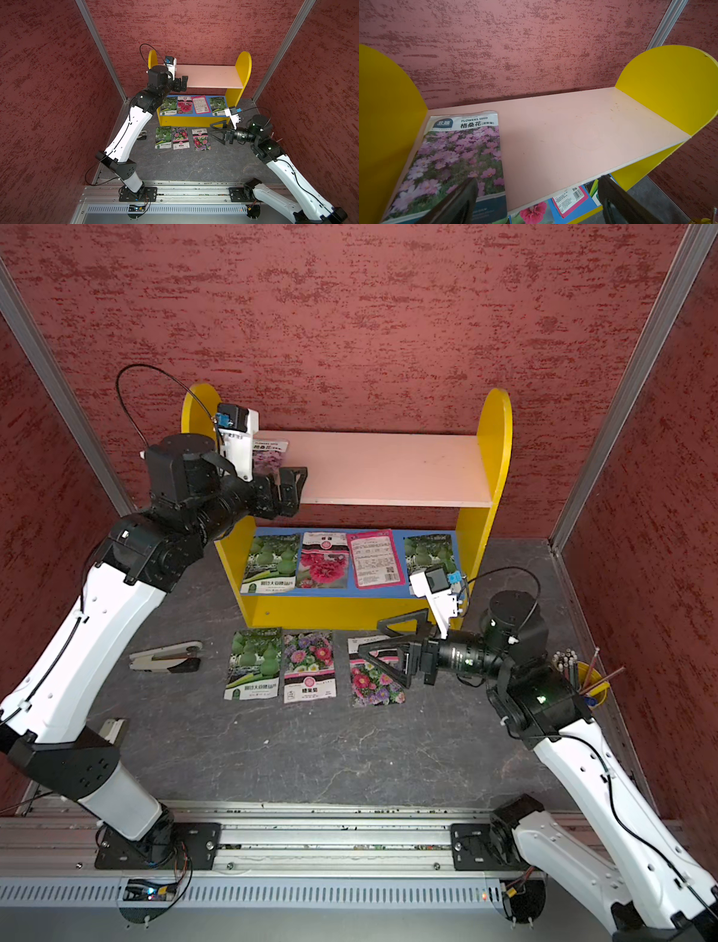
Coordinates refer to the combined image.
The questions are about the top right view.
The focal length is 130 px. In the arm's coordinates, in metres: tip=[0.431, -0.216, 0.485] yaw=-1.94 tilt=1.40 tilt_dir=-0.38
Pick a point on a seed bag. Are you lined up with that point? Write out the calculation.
Seed bag: at (456, 155)
Spot straight below the gripper: (531, 214)
Offset right in the image ≈ -0.103 m
Offset up in the image ≈ 0.056 m
Image right, in the arm's axes = (cos(yaw), sin(yaw)) = (cos(-1.94), sin(-1.94)) = (-0.361, -0.933)
Image up, in the arm's axes = (-sin(yaw), cos(yaw)) = (0.933, -0.361)
Move = offset right × image right + offset up × image up = -0.103 × (-0.361, -0.933) + 0.056 × (0.933, -0.361) = (0.089, 0.076) m
New position = tip + move = (0.431, -0.216) + (0.089, 0.076) = (0.520, -0.140) m
Length of the move = √(0.089² + 0.076²) = 0.117 m
Lined up (within 0.02 m)? 0.117 ≥ 0.02, so no
